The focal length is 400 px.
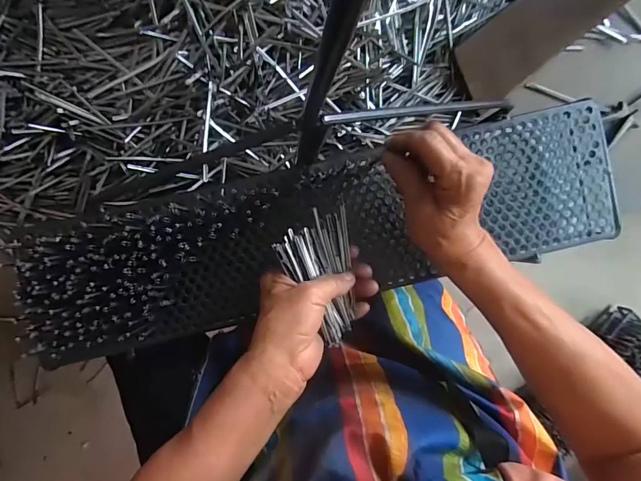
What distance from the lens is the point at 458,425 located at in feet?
1.183

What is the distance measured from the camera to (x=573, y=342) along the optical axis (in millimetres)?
334

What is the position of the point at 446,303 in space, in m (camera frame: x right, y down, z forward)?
(0.165, 0.084, 0.542)

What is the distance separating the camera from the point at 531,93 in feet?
1.619

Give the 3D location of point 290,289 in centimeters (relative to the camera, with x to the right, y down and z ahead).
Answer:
(-2.5, 4.1, 33.2)

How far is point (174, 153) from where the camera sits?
437mm

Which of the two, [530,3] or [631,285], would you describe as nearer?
[530,3]

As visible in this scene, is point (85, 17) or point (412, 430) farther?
point (85, 17)

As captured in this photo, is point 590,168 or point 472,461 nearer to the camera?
point 472,461

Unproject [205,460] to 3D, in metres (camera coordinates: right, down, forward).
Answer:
(-0.087, 0.165, 0.296)

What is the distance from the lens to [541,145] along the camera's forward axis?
0.424m

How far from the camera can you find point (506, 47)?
1.583 feet

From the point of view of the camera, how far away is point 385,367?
46.7cm

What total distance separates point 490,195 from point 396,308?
167mm

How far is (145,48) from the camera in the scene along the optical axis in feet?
1.322

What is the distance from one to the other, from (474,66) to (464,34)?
4.0cm

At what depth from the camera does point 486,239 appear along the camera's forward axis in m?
0.359

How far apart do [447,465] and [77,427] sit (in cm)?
98.8

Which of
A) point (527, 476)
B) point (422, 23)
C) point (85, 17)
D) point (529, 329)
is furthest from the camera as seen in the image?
point (422, 23)

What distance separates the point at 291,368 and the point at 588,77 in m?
0.488

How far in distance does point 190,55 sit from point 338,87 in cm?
15.7

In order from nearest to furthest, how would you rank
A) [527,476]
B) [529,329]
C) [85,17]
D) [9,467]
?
[527,476], [529,329], [85,17], [9,467]

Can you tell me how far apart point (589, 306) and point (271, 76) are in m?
1.068
